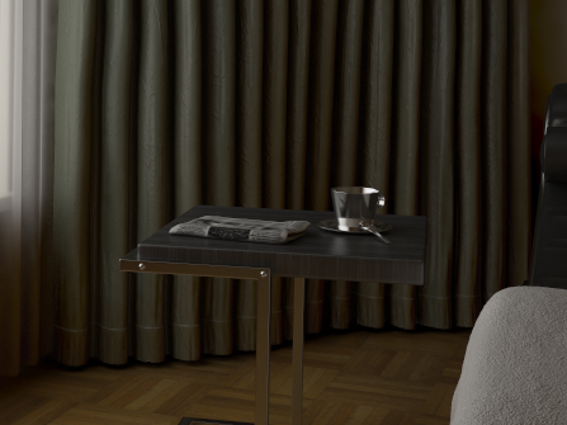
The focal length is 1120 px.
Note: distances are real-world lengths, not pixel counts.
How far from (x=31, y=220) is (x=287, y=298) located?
83cm

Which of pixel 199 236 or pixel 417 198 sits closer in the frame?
pixel 199 236

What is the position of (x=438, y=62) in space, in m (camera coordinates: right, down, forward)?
(0.47, -0.46, 3.43)

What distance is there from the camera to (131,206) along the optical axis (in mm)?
3062

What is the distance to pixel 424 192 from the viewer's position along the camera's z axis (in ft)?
11.5

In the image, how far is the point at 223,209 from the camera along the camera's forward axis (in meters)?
2.48

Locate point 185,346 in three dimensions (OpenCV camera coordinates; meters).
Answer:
(-0.27, 0.36, 3.08)

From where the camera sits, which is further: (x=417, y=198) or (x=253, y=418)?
(x=417, y=198)

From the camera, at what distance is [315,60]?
3284 millimetres

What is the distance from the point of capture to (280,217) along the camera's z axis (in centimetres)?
240

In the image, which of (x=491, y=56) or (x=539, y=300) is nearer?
(x=539, y=300)

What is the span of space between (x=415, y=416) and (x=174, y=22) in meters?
1.19

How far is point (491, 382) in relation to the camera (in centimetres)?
158

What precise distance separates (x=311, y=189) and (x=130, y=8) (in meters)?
0.81

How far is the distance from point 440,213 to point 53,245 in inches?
47.3

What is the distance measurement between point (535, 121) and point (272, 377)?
4.49ft

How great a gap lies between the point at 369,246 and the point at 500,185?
1.53 meters

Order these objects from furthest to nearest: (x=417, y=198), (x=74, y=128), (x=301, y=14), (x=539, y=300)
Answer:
(x=417, y=198), (x=301, y=14), (x=74, y=128), (x=539, y=300)

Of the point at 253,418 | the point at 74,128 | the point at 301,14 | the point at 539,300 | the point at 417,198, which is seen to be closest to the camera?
the point at 539,300

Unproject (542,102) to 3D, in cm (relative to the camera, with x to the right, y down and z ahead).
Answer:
(86, -37, 378)

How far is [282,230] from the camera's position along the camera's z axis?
209 cm

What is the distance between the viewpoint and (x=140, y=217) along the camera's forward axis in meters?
3.03

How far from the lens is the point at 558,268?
97.7 inches
